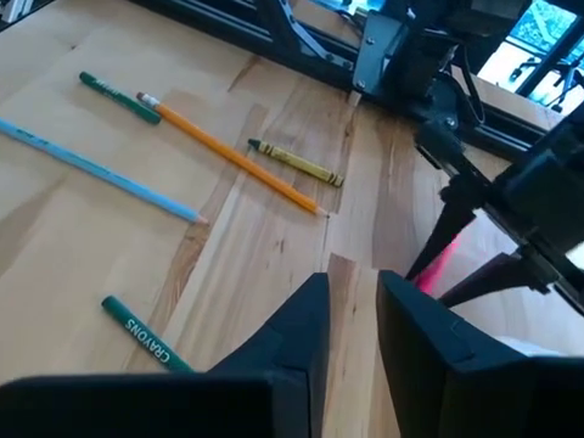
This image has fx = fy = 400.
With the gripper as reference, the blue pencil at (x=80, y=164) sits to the left.
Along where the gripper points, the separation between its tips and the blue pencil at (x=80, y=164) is 17.0 centimetres.
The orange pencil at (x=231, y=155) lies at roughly 32.0 centimetres from the camera.
